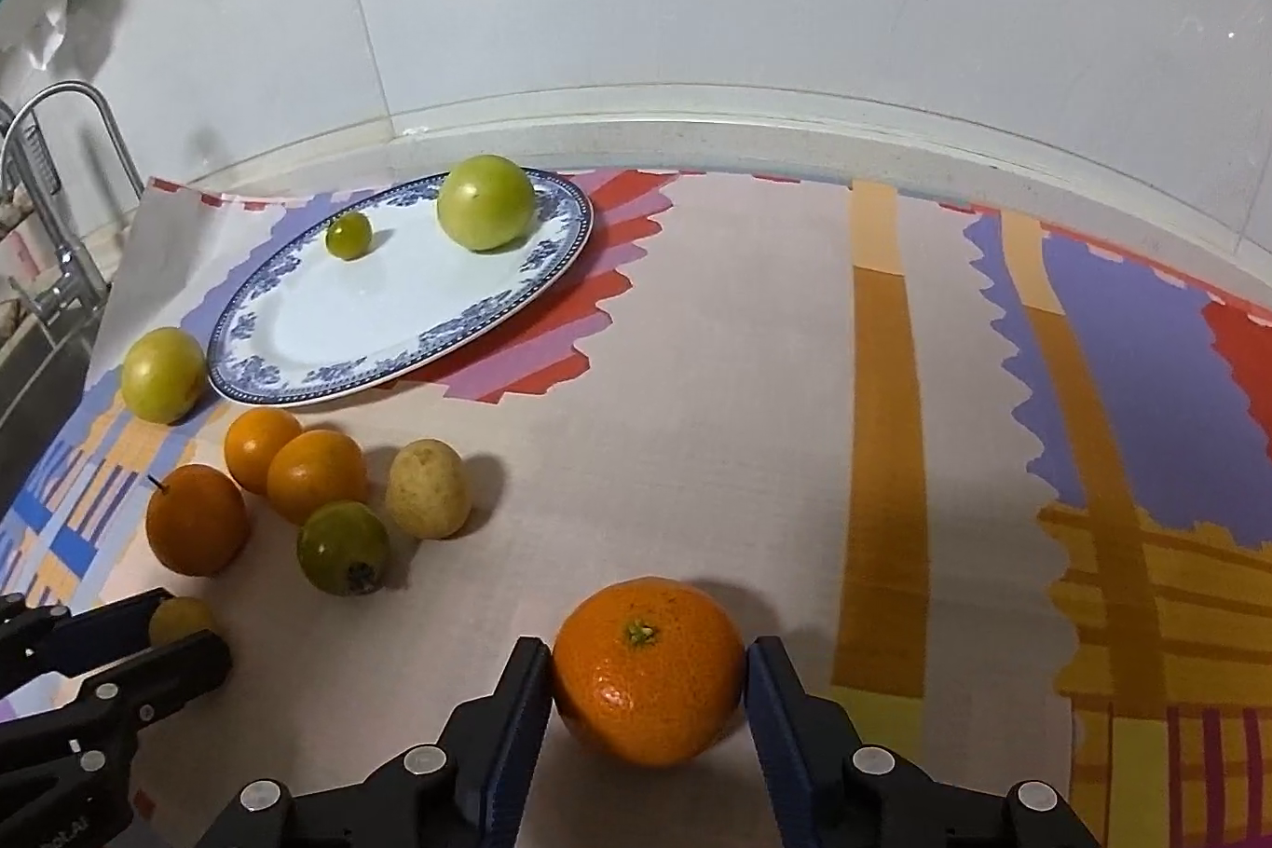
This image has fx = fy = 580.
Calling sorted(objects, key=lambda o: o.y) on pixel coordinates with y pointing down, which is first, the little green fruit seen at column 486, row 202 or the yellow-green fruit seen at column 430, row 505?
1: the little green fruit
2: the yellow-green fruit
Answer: 1
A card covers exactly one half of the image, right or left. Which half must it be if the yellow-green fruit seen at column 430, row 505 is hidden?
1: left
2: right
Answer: 1
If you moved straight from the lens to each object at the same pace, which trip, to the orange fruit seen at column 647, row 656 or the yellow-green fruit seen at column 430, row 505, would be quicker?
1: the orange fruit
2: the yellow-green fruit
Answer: 1
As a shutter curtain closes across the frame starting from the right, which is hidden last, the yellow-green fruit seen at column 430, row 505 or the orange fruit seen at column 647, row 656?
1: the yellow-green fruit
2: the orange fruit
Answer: 1
